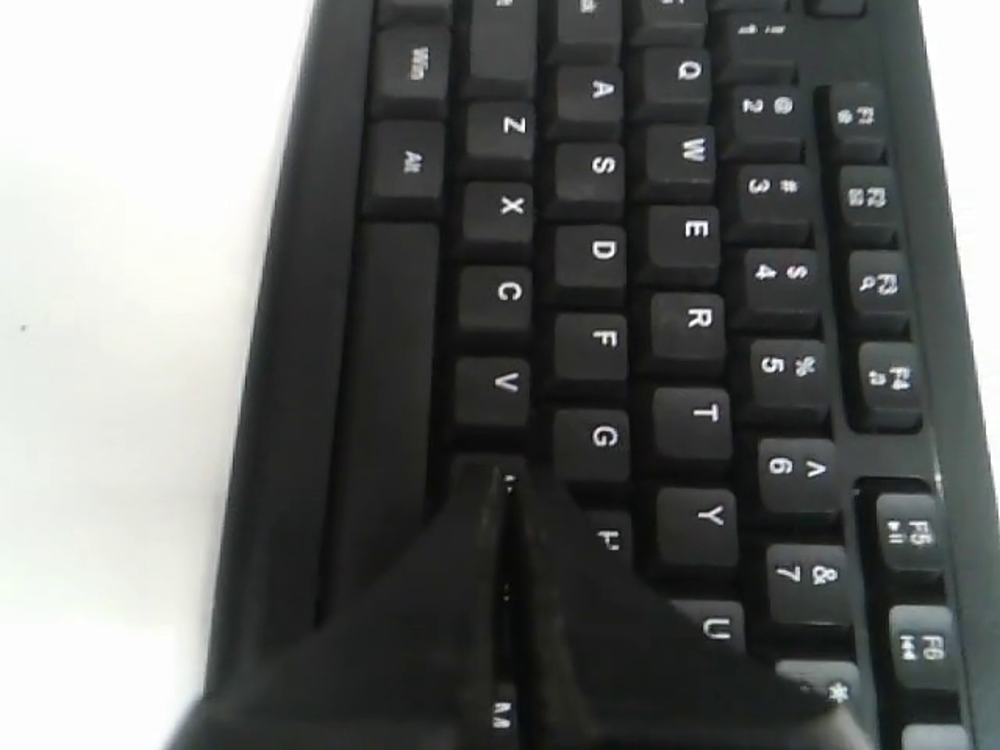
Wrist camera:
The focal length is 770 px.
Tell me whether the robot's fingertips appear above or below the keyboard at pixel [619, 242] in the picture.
The robot's fingertips appear below the keyboard at pixel [619, 242] in the picture.
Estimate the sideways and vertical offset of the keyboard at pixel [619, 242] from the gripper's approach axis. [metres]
You'd move 0.02 m right and 0.04 m up.
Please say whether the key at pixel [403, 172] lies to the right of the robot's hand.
no
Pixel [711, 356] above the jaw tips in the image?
Yes.
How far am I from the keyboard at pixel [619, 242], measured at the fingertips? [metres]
Estimated at 0.07 m.
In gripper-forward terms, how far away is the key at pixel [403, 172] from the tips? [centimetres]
6 cm from the fingertips.
